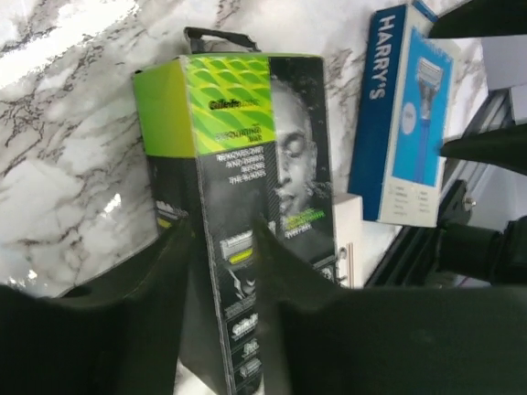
1. How far away is the black box at 248,130 from the hand's fingertips?
It measures 2.1 inches.
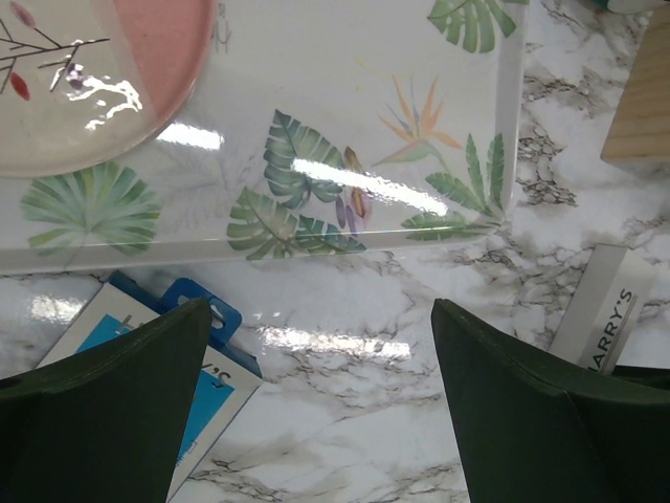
2. How far away is the pink plate at 157,42 from the hand's fingertips?
It measures 7.4 inches.
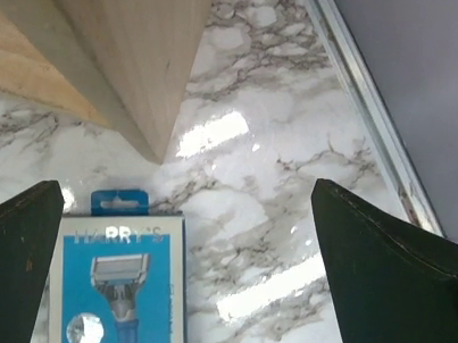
3. How far away is the blue razor pack at 117,314 from the hand's fingertips?
It measures 10.4 inches.
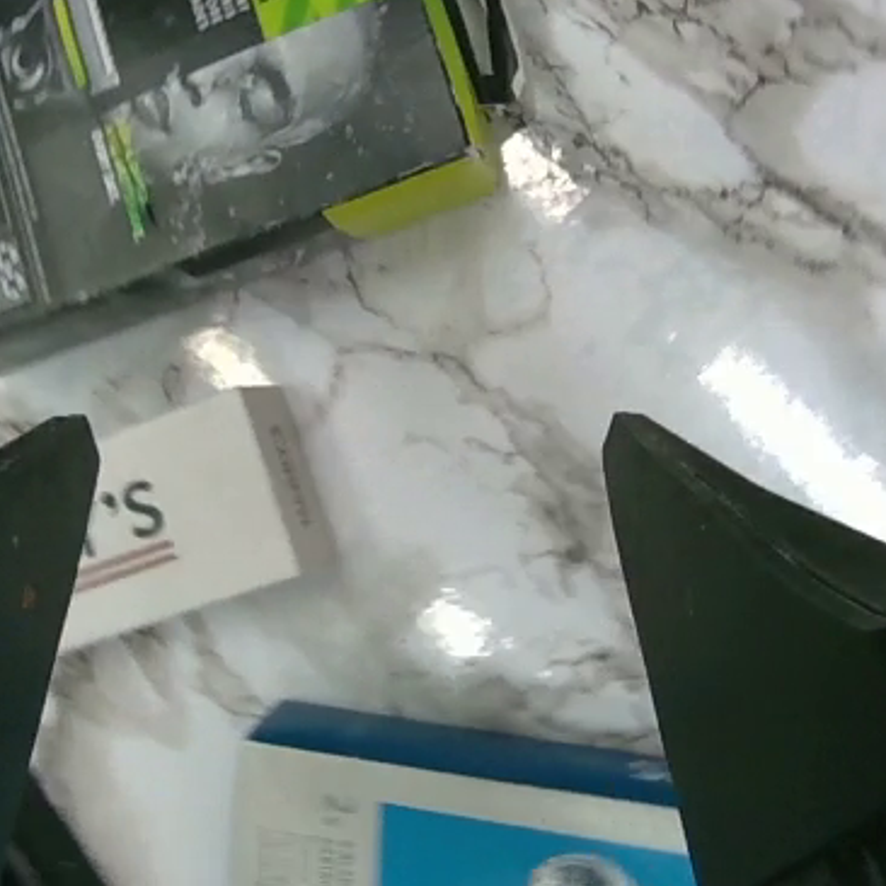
4. How far away is the blue pack at 451,807 from the hand's fingertips?
It measures 5.9 inches.
